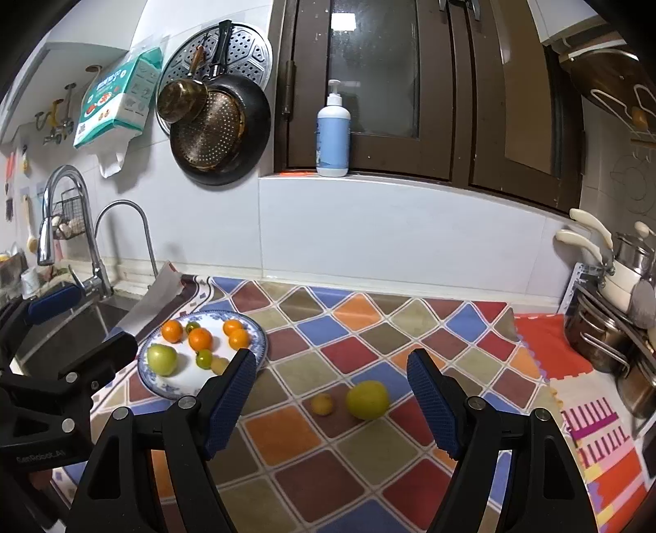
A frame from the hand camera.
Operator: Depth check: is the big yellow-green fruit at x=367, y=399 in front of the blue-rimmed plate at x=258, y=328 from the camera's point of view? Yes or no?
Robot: Yes.
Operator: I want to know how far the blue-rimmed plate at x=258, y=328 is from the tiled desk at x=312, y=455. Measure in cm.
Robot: 23.5 centimeters.
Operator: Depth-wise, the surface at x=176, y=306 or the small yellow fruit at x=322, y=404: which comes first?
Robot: The small yellow fruit at x=322, y=404.
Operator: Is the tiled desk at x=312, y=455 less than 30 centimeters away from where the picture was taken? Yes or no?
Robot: Yes.
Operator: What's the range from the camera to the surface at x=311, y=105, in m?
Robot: 0.417 meters.
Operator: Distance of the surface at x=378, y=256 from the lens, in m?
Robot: 0.469 meters.
